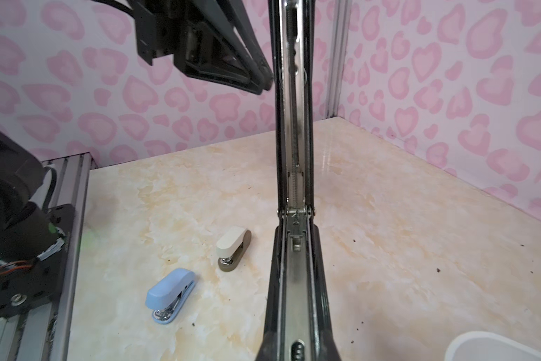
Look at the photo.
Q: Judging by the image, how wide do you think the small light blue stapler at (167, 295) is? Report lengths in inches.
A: The small light blue stapler at (167, 295): about 1.6 inches.
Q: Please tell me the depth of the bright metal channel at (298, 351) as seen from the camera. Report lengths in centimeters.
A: Close to 8.1 centimeters.
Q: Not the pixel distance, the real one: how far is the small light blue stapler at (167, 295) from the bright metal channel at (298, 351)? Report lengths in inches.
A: approx 9.5 inches
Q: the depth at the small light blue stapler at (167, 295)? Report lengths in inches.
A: The depth is 10.5 inches.
